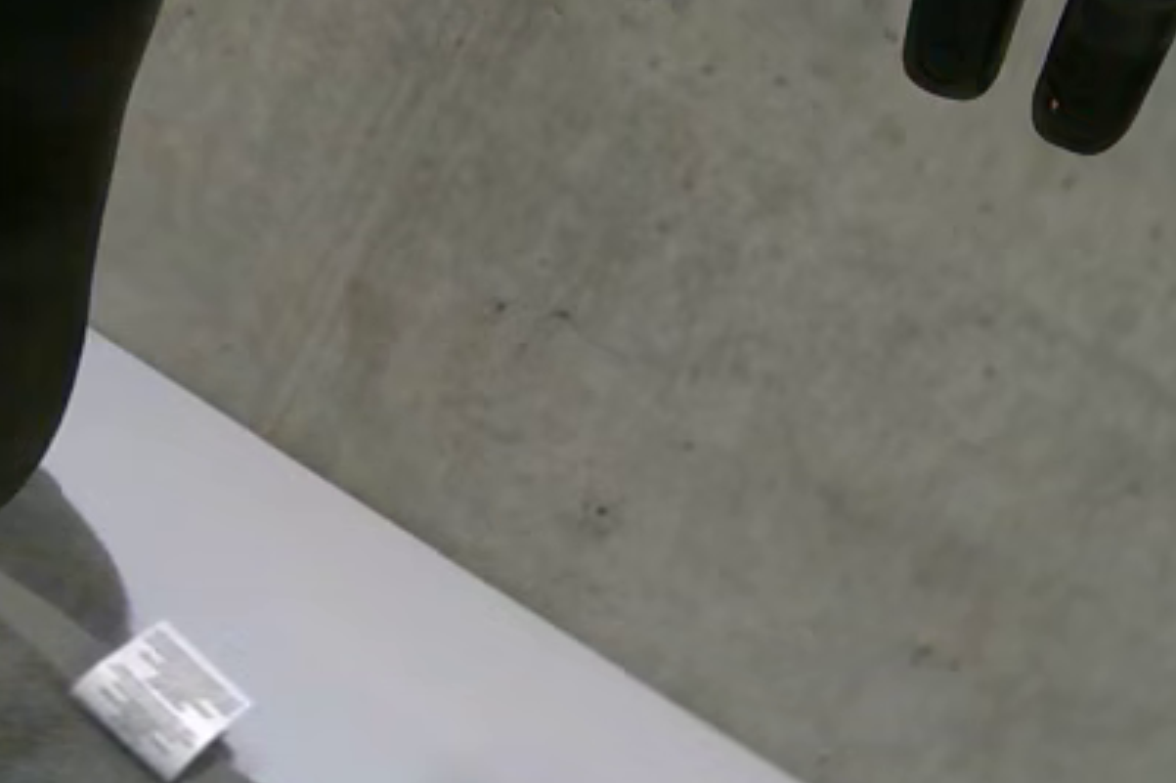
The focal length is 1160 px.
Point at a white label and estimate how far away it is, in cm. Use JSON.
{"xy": [159, 696], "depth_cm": 38.8}
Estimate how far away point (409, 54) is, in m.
0.68
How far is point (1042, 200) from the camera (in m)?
0.61
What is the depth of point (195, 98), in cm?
71.5
